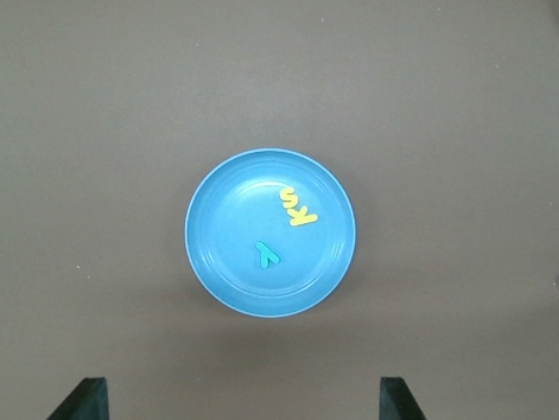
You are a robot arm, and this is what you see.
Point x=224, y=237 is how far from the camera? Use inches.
21.4 inches

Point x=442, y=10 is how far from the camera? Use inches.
21.1 inches

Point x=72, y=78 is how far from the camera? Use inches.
21.1 inches

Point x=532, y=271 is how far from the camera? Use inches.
22.1 inches

